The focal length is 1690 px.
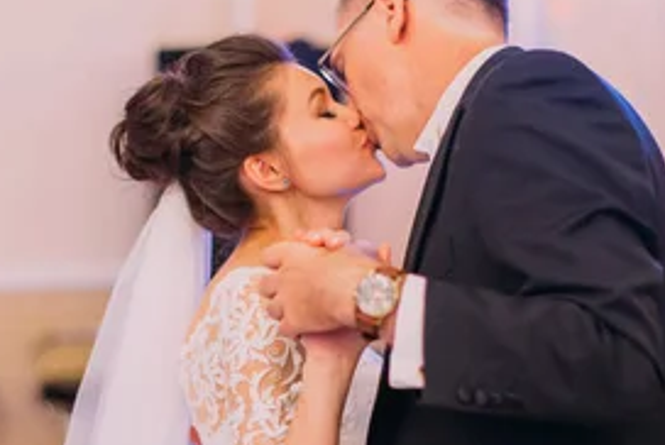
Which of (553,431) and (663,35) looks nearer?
(553,431)

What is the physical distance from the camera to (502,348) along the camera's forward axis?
1544 mm

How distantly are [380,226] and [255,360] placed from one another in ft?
11.0

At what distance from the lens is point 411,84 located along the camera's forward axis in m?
1.86

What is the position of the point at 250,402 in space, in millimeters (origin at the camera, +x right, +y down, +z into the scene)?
(-95, 208, 1953)

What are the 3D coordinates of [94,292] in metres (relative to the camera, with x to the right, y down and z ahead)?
(-0.77, 0.22, 5.43)

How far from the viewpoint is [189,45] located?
5.41 meters

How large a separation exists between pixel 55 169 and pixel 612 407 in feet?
13.2

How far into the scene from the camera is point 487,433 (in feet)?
5.62

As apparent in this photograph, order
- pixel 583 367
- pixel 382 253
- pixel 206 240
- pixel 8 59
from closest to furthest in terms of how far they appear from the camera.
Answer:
pixel 583 367
pixel 382 253
pixel 206 240
pixel 8 59

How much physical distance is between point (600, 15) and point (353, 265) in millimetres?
4640

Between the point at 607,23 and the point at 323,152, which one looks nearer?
the point at 323,152

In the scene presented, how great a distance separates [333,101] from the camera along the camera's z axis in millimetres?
2169

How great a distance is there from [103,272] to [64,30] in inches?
30.6

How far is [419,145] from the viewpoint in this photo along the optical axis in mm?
1858

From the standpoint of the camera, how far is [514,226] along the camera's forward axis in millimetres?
1596

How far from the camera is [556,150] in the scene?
161 cm

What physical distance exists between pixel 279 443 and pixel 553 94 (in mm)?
537

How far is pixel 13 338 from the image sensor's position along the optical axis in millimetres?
5353

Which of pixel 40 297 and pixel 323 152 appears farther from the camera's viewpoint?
pixel 40 297

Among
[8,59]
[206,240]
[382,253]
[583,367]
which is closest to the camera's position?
[583,367]

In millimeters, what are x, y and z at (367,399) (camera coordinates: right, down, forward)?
(44, 220, 2098)

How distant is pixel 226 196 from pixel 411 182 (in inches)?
130
